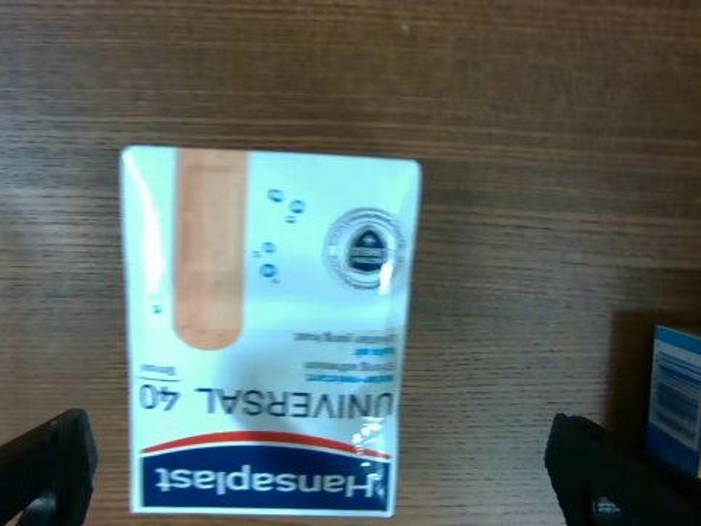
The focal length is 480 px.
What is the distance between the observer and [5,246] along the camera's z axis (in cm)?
16.1

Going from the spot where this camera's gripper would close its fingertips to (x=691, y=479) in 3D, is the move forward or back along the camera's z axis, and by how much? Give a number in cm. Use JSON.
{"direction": "back", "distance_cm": 2.7}

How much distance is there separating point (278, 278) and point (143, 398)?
0.168 ft

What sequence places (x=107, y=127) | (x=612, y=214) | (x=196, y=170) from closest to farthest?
(x=196, y=170)
(x=107, y=127)
(x=612, y=214)

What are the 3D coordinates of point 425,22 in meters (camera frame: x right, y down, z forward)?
(0.026, -0.085, 0.167)

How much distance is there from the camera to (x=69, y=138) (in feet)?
0.523

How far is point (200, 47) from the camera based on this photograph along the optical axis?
16.1cm

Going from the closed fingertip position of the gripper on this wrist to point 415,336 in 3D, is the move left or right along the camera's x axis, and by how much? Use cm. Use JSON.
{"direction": "right", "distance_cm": 2.8}

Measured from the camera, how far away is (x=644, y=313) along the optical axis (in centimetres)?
18.8

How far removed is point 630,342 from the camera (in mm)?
188

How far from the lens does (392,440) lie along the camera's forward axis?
5.55 inches

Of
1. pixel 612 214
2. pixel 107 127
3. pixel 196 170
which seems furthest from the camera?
pixel 612 214

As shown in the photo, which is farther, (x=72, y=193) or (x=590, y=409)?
(x=590, y=409)

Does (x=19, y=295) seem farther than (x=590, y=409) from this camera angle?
No

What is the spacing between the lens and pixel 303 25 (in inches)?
6.43

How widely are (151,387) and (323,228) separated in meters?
0.066

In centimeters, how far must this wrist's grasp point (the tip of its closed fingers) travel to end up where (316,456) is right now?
4.8

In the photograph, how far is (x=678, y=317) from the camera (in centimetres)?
18.9

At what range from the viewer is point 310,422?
136 mm

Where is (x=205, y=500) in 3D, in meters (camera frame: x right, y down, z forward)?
(-0.043, 0.070, 0.137)

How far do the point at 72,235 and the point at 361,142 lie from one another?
108mm

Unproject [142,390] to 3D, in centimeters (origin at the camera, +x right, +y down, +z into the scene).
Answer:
(-5.9, 3.6, 13.1)

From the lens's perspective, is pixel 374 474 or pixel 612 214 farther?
pixel 612 214

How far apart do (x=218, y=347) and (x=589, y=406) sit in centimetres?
14.7

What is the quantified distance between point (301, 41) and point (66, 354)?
140 millimetres

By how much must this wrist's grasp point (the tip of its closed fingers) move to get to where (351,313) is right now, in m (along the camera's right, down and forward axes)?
(0.004, -0.020, 0.038)
